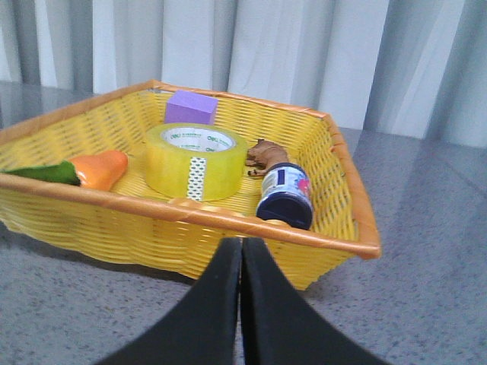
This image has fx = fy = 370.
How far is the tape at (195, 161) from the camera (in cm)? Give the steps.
Physical span ≈ 10.1 cm
Opposite edges: (145, 161), (244, 161)
Span in pixels = 244 - 145 = 99 px
Distance = focal length × physical span / span in pixels = 370 × 10.1 / 99 = 37.7 cm
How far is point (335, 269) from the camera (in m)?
0.316
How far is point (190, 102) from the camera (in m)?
0.494
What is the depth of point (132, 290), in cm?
26.2
